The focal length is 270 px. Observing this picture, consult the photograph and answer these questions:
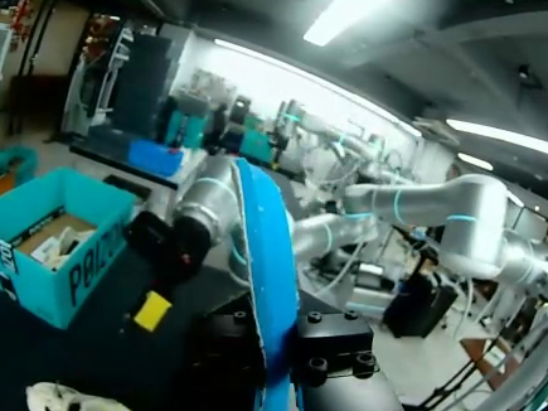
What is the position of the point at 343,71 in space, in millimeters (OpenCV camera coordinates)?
(1261, -2432, 4298)

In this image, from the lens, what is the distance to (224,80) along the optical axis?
14.014 feet

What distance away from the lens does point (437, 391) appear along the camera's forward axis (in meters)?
1.00

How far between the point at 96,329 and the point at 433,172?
19.829ft

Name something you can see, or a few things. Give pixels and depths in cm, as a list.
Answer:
- insole (270, 264): 8.0 cm

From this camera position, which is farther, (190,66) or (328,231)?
(190,66)

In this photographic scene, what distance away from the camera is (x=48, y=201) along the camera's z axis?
1.884ft

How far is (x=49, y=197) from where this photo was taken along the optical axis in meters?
0.58

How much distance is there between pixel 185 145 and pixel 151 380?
1665mm

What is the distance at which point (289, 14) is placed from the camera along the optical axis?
326.5cm

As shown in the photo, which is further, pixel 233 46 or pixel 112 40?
pixel 233 46

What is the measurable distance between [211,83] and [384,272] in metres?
3.99

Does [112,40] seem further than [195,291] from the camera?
Yes

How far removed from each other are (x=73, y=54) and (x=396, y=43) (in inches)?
175.77

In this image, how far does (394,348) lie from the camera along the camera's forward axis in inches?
71.06

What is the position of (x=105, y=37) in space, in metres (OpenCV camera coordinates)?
(-2.423, -2.352, 2.649)

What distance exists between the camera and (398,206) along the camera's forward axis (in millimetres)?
528

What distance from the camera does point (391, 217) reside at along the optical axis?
559 millimetres
